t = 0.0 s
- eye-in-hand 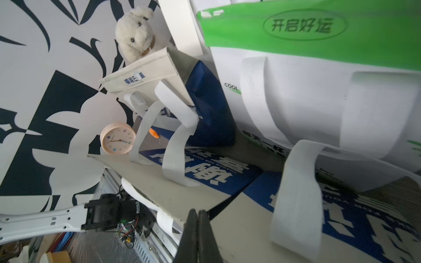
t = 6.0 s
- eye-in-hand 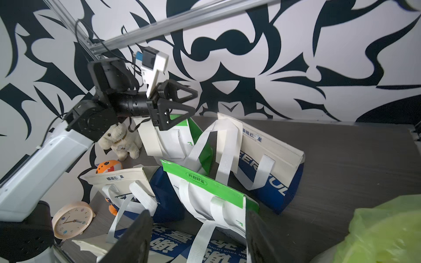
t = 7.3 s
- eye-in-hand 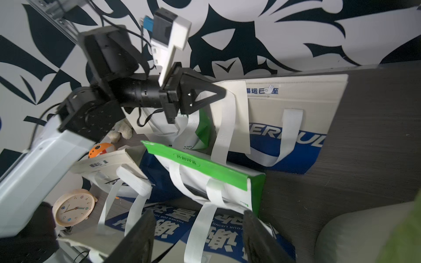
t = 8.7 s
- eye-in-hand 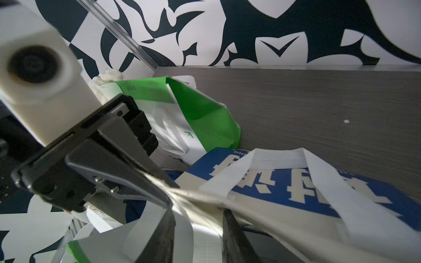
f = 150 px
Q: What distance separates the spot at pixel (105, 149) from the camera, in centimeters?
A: 11.1 centimetres
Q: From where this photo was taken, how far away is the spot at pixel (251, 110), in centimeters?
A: 39.0 centimetres
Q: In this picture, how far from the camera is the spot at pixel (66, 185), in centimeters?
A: 11.1 centimetres
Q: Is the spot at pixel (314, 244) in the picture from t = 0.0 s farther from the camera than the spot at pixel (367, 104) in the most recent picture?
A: no
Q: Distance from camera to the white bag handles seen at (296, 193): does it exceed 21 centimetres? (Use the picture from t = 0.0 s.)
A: no
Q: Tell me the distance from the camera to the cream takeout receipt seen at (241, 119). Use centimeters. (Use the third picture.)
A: 26.6 centimetres
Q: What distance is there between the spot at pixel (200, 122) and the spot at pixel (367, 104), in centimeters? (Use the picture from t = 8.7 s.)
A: 31.3 centimetres
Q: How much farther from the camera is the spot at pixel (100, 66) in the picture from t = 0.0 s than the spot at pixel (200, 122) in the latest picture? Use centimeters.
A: 35.3 centimetres
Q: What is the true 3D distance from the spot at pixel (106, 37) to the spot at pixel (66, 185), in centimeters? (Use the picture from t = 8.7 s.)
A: 69.1 centimetres
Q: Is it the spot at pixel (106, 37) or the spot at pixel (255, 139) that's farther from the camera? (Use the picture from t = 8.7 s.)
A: the spot at pixel (106, 37)
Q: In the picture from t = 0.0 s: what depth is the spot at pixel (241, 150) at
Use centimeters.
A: 36.3 centimetres
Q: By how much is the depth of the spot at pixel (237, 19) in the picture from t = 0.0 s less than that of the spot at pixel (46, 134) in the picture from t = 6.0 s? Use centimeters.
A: 46.9 centimetres
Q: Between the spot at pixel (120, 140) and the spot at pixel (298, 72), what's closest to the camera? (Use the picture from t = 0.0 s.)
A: the spot at pixel (298, 72)
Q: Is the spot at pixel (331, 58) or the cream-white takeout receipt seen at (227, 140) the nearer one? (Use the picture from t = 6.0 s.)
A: the cream-white takeout receipt seen at (227, 140)
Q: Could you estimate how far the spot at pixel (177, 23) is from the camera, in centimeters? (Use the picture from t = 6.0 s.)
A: 46.3 centimetres
